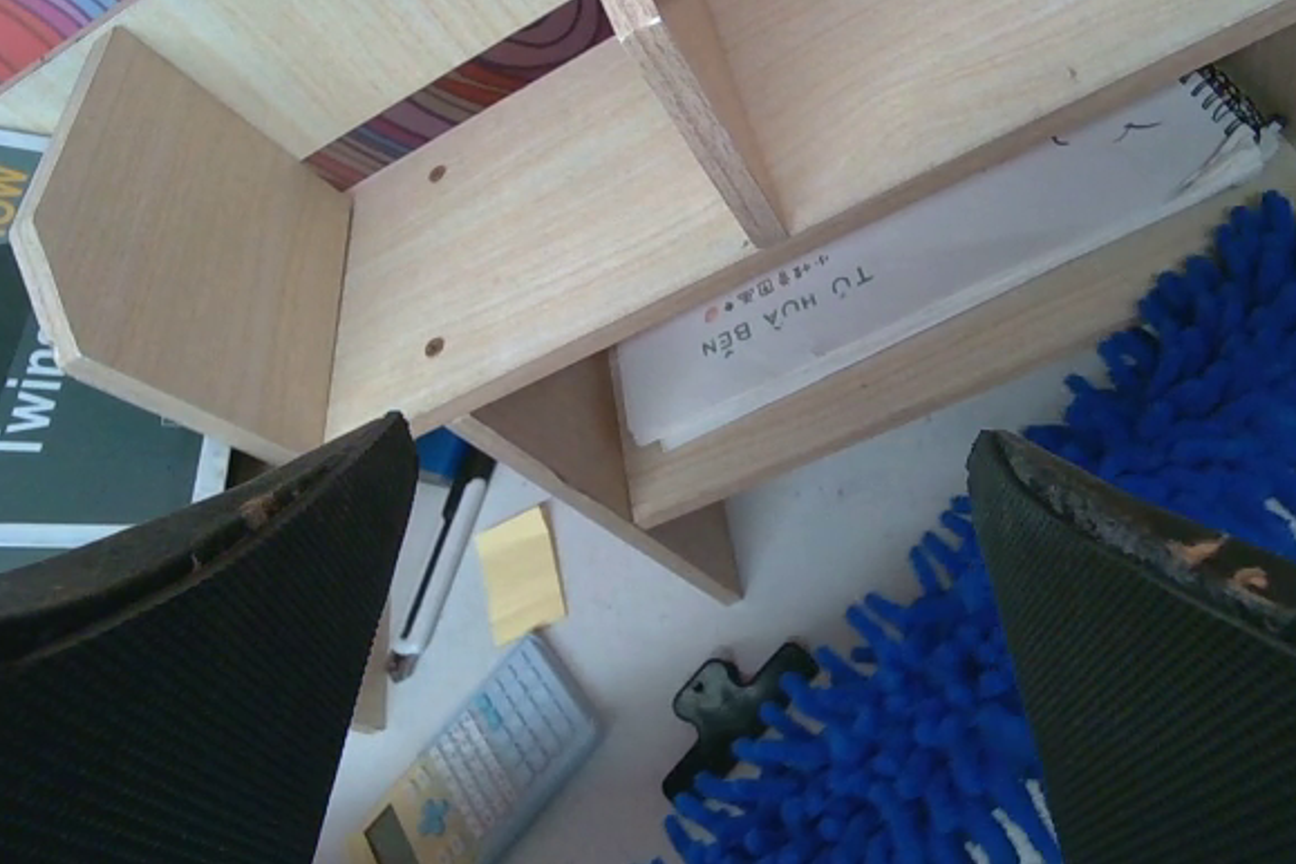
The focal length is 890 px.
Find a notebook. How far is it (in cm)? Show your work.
Pixel: (1187, 142)
Edges: (625, 405), (1255, 109)
Size in the image = √((1255 − 625)² + (405 − 109)²) = 696 px
Real size ≈ 28.8 cm
Distance from the camera = focal length × real size ÷ size in the image = 890 × 28.8 ÷ 696 = 36.8 cm
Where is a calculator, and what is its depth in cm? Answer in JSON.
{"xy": [457, 811], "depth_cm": 48.5}
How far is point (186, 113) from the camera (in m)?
0.330
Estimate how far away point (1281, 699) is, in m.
0.071
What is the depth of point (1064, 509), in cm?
11.2
